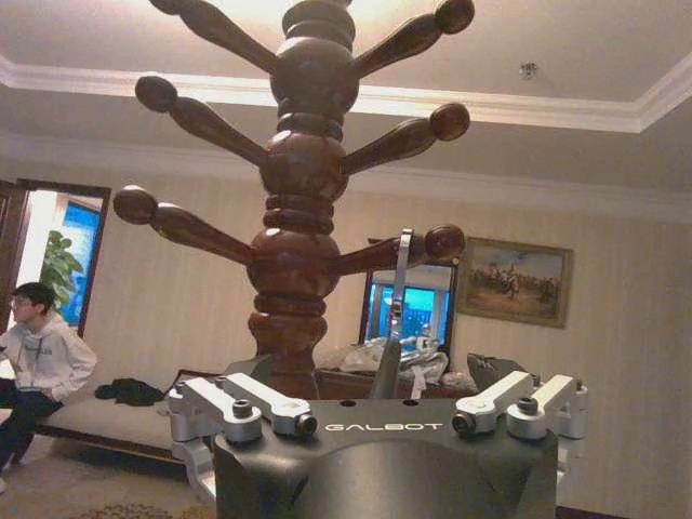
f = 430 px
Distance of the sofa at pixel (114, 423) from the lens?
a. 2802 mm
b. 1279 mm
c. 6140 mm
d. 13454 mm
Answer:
a.
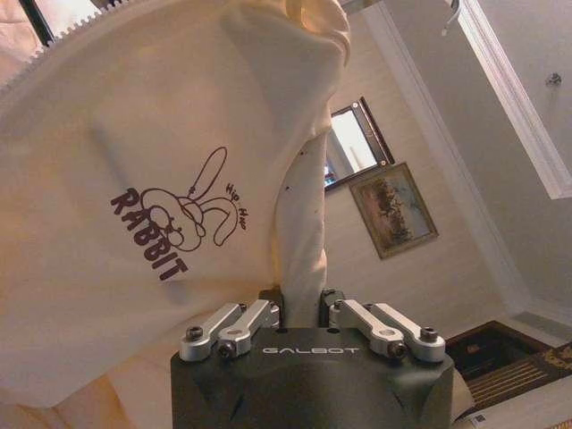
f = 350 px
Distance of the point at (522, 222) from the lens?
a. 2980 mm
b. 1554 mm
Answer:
a.
